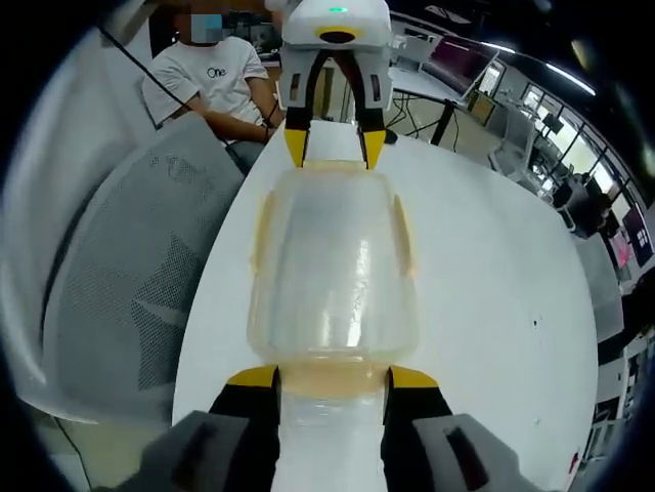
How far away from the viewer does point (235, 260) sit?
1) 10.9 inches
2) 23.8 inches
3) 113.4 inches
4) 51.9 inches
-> 1
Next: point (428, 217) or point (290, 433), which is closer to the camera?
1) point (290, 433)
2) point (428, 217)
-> 1
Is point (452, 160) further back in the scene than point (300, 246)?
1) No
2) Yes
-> 2
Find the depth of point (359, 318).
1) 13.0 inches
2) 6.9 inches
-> 2
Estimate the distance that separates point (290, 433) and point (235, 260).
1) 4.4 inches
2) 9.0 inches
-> 2
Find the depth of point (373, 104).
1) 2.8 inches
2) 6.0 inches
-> 2
